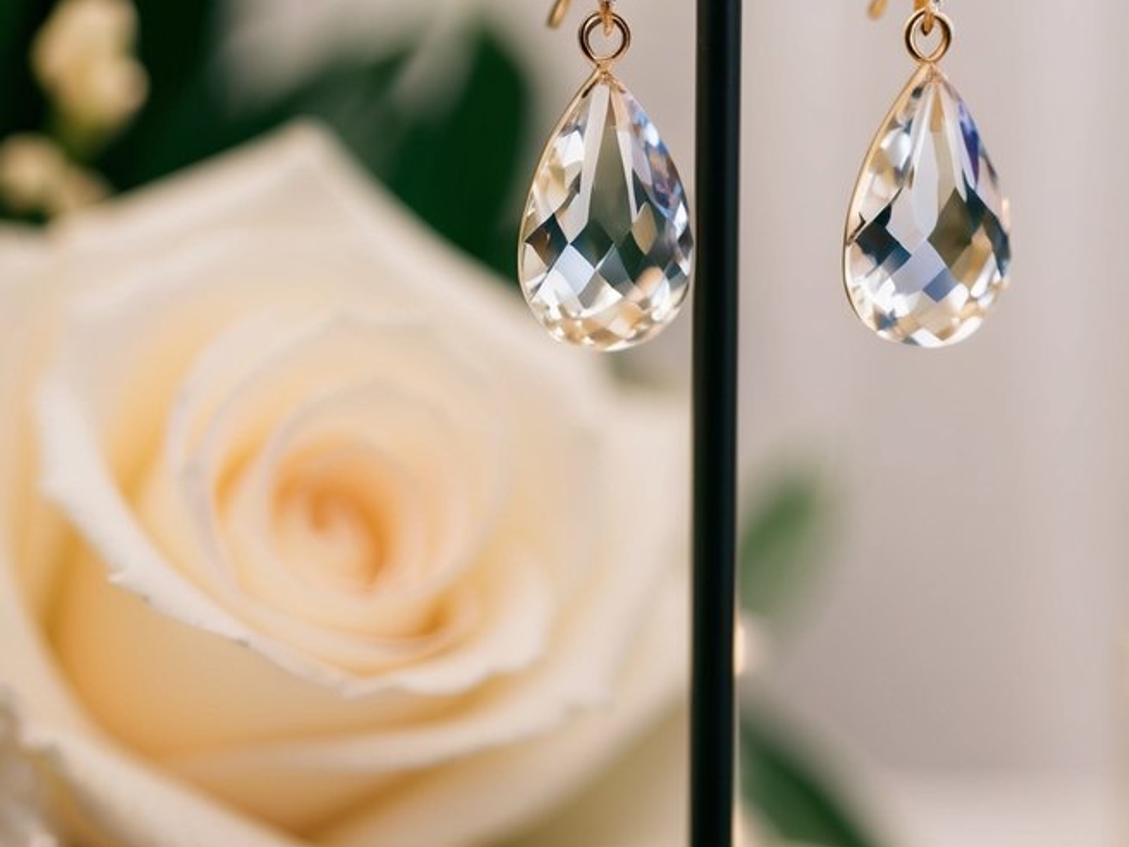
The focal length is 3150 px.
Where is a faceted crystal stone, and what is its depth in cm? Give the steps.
Location: (928, 221)
Endpoints: (921, 343), (931, 66)
Apparent span = sqrt((931 - 921)**2 + (343 - 66)**2) = 277 px
True span ~ 1.7 cm
Depth = focal length * true span / apparent span = 3150 * 1.7 / 277 = 19.3 cm
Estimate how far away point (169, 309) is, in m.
0.222
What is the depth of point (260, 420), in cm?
22.4
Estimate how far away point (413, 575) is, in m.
0.225
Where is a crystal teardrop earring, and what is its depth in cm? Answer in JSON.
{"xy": [603, 169], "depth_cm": 19.5}
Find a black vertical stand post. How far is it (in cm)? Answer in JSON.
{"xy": [718, 477], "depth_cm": 20.7}
